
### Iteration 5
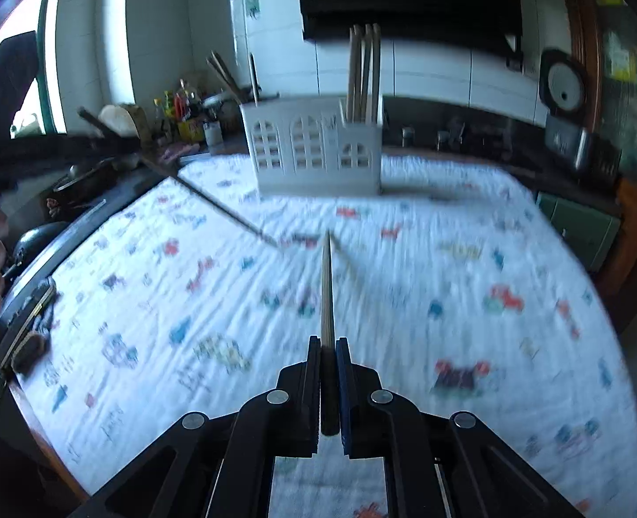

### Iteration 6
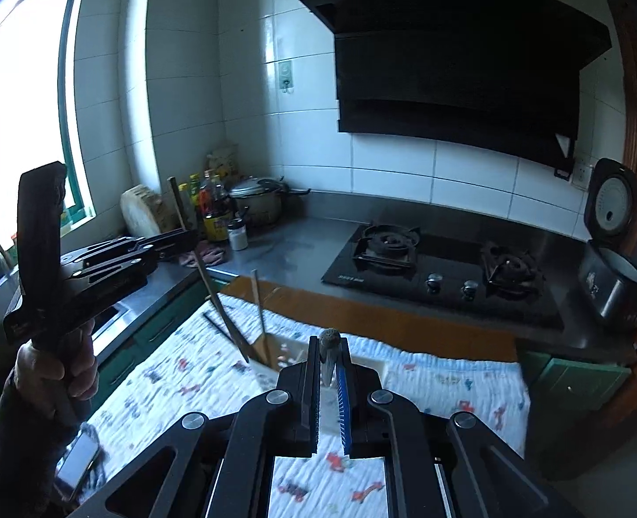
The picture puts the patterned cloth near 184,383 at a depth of 46.5 cm.
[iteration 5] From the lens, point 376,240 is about 28.4 cm away.
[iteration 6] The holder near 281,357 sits 40.8 cm from the camera.
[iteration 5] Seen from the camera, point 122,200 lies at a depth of 63.5 cm.
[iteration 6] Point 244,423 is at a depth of 6.1 cm.
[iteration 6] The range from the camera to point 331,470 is 31.5 cm.
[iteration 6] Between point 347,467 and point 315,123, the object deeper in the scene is point 315,123.
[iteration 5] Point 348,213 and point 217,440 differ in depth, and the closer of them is point 217,440.
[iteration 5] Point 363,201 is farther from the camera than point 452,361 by 20.2 cm.
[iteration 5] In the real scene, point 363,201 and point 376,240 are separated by 10.1 cm, point to point.
